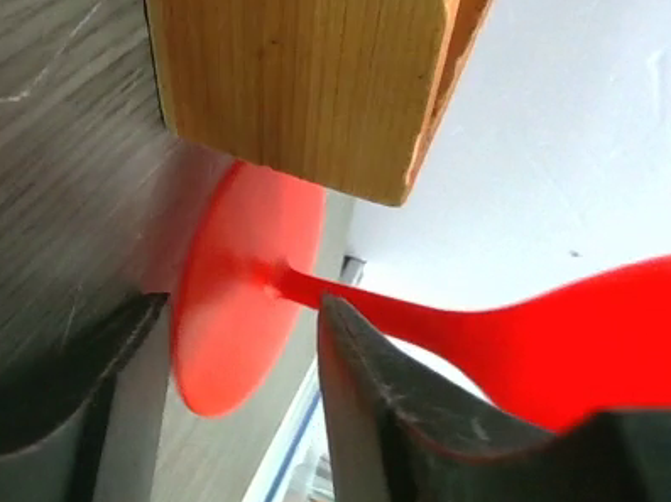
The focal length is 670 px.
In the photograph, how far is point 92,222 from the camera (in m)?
0.11

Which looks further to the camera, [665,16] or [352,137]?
[665,16]

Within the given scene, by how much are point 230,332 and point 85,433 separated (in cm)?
11.4

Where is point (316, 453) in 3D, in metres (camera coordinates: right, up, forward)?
(-0.018, -0.178, 0.593)

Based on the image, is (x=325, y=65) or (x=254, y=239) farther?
(x=254, y=239)

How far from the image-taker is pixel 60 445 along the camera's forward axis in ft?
0.23

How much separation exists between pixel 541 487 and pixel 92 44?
83 millimetres

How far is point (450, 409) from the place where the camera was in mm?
86

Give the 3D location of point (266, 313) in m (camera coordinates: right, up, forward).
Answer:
(-0.023, -0.020, 0.216)

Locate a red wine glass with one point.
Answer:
(631,308)

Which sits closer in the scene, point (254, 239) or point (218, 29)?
point (218, 29)

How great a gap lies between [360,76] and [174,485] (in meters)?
0.17

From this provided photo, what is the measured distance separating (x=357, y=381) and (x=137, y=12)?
68 mm

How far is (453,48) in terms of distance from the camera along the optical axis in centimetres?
13.8

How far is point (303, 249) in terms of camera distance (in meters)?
0.23

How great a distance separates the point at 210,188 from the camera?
0.523ft

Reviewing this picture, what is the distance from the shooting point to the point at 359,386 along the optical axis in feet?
0.33

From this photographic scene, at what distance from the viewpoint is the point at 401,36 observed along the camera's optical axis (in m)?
0.09
